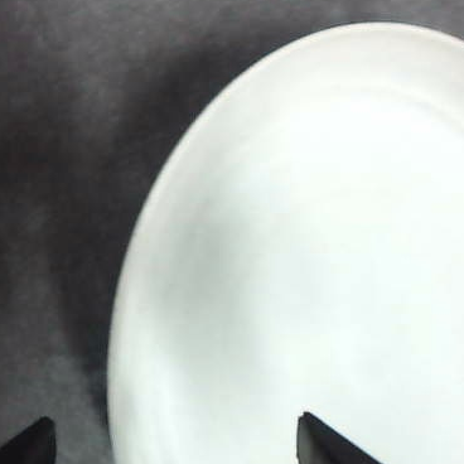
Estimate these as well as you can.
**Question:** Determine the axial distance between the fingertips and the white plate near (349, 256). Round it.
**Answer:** Measured along the approach axis, the fingertips are short of the white plate near (349, 256) by 0.09 m.

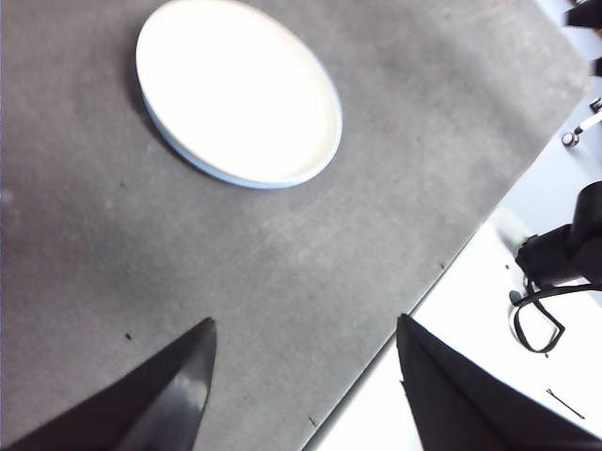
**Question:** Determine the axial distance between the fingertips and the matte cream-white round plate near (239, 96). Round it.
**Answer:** Measured along the approach axis, the fingertips are short of the matte cream-white round plate near (239, 96) by 0.35 m.

